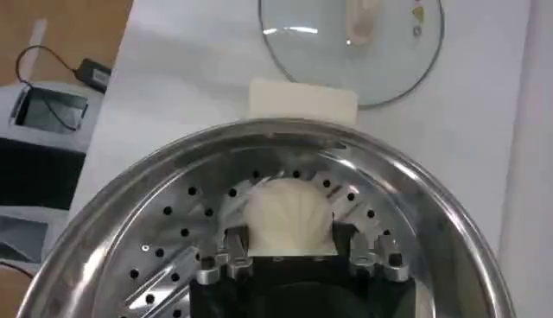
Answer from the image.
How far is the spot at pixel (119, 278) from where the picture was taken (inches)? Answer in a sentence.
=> The spot at pixel (119, 278) is at a depth of 8.5 in.
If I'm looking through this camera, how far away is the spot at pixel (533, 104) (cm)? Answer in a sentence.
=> The depth of the spot at pixel (533, 104) is 41.2 cm.
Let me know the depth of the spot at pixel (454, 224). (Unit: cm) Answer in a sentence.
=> The spot at pixel (454, 224) lies at roughly 17.8 cm from the camera.
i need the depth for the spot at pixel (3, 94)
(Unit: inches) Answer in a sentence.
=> Seen from the camera, the spot at pixel (3, 94) lies at a depth of 32.3 in.
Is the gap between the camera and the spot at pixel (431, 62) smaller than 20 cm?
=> nope
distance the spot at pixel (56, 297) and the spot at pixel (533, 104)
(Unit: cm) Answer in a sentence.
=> Between the spot at pixel (56, 297) and the spot at pixel (533, 104), the distance is 59.0 cm.
